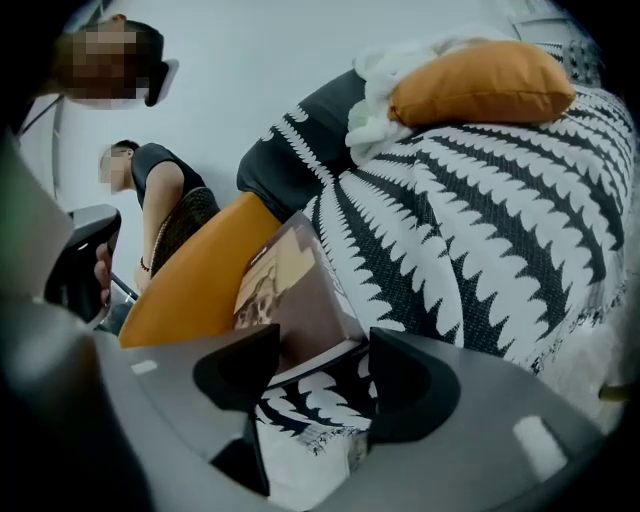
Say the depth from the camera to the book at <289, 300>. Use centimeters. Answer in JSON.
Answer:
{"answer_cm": 12.3}
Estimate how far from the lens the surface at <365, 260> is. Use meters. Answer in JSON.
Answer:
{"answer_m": 0.135}
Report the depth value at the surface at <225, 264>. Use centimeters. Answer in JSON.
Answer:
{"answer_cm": 25.3}
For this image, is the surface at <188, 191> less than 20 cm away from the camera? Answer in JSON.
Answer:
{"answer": false}
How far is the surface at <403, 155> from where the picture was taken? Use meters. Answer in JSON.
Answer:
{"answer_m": 0.228}
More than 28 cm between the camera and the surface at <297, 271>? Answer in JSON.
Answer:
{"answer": false}
